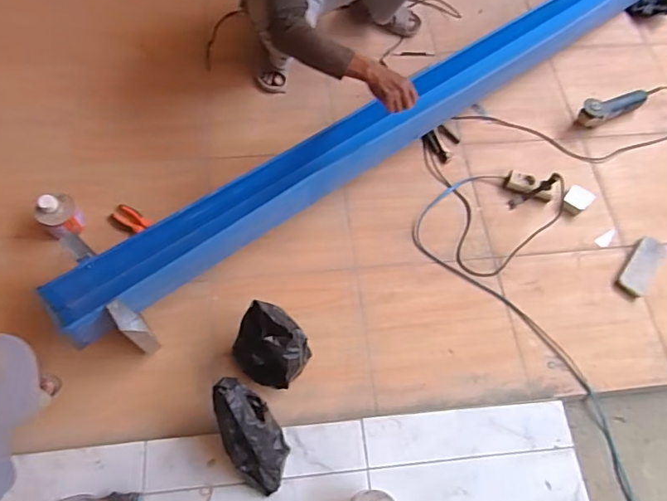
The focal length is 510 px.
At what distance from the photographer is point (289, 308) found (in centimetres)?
130.5

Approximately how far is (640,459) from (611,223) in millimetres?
618

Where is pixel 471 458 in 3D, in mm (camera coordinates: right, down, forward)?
(313, 472, 1161)

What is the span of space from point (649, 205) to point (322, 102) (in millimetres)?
1008

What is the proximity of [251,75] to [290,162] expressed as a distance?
448 mm

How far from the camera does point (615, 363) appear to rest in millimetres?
1285

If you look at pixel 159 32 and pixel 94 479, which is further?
pixel 159 32

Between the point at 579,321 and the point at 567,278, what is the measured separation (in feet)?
0.39

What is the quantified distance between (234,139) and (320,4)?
0.47 metres

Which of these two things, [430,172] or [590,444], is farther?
[430,172]

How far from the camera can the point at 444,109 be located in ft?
4.77

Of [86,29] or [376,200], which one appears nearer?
[376,200]

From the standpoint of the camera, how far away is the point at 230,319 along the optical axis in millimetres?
1298

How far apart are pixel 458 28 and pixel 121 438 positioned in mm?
1624

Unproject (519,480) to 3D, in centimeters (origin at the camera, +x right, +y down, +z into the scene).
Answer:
(41.6, 51.5, 114.5)

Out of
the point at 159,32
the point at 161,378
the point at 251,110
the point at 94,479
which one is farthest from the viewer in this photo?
the point at 159,32

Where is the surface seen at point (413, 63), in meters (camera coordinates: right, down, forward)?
(0.266, -0.620, 1.700)

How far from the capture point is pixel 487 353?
4.244ft

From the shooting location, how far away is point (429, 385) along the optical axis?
4.107 ft

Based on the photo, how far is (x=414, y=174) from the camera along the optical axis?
1.49 m

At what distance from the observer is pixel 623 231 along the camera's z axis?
4.798 ft

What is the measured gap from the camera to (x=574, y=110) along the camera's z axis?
156.5 cm

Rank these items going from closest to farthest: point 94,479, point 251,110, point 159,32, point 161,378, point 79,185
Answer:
point 94,479
point 161,378
point 79,185
point 251,110
point 159,32
